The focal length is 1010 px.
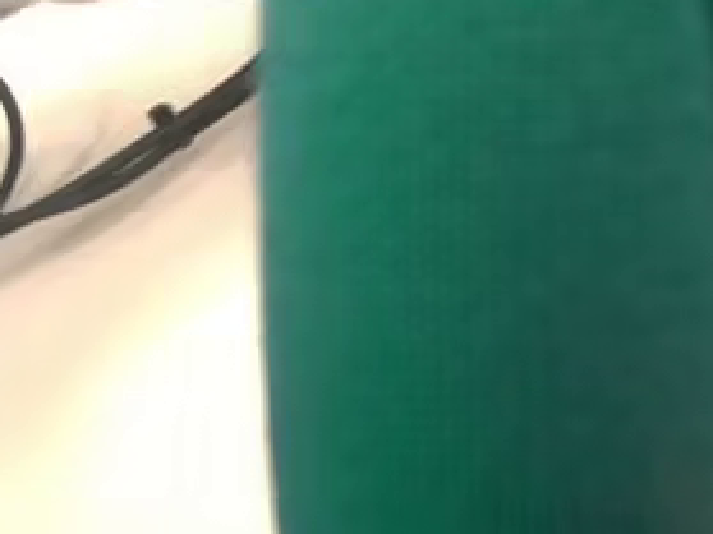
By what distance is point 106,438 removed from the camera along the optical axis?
0.291 metres

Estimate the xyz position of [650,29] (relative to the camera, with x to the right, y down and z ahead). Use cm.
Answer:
(1.5, -1.2, 5.0)

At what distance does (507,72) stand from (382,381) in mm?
17

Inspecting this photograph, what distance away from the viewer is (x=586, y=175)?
5.0cm

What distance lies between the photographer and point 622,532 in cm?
4.8

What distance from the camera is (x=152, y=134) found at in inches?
15.24

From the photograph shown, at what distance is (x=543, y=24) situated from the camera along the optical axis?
5.0cm

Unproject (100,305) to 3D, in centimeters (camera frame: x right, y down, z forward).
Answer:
(-8.0, 1.2, 33.4)

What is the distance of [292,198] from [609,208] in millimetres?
16

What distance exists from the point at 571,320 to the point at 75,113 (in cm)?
42.2

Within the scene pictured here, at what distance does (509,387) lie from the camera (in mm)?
48

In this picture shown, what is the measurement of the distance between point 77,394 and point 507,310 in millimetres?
275

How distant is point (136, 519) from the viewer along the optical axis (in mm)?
265

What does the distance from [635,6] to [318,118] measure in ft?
0.056

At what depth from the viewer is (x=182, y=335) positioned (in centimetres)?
31.1

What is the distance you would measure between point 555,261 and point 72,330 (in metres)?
0.298

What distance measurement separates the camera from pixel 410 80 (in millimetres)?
51

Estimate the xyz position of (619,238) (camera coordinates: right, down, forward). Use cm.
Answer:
(1.3, -0.1, 5.0)
